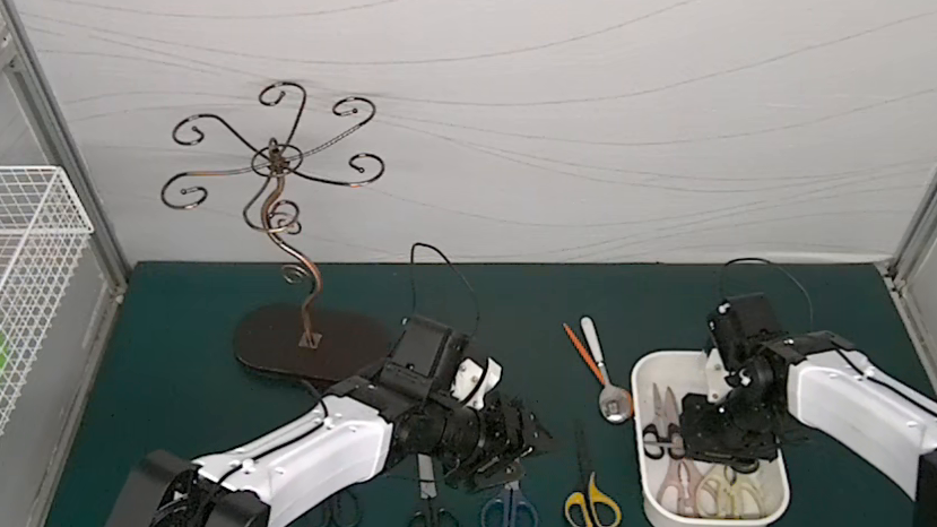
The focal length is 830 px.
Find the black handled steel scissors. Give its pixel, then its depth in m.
(434, 526), 0.960 m
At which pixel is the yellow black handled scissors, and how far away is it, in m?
(591, 508), 0.977 m
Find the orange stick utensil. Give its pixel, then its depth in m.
(572, 337), 1.162 m
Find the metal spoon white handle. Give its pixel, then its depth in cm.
(614, 400), 108.7 cm
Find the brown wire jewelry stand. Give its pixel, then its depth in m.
(309, 337), 1.127 m
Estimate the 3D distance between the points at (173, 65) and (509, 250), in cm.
50.0
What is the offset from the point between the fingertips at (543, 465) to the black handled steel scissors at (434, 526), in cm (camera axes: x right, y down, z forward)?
-12.1, 8.0, 6.3
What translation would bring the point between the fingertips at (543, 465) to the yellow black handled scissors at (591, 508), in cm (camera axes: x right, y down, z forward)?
6.3, 6.2, 8.0
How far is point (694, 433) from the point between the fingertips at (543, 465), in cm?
16.5
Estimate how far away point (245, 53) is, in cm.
101.0
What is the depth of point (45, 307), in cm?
74.7
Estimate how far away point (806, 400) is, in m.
0.689
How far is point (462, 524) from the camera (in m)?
0.967
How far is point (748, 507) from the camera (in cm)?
97.8
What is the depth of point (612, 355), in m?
1.121
